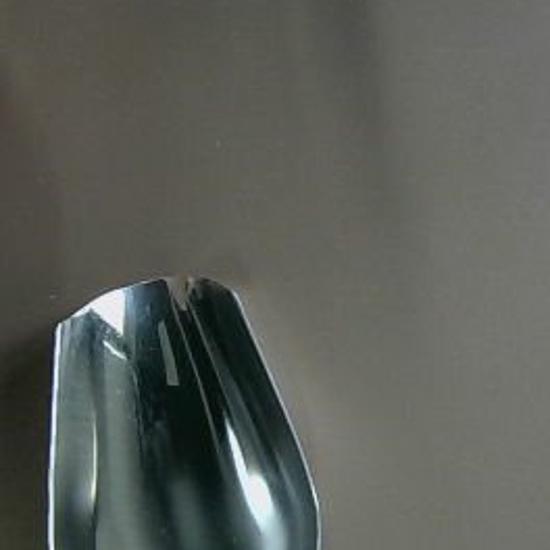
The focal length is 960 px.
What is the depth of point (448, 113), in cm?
39.2
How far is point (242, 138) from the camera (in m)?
0.388
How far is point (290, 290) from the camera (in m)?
0.388
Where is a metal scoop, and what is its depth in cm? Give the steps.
Pixel: (184, 536)
Opposite edges: (51, 540), (317, 540)
Size in the image = 317 − 51 = 266 px
True size ≈ 9.7 cm
Depth = focal length × true size / size in the image = 960 × 9.7 / 266 = 35.0 cm
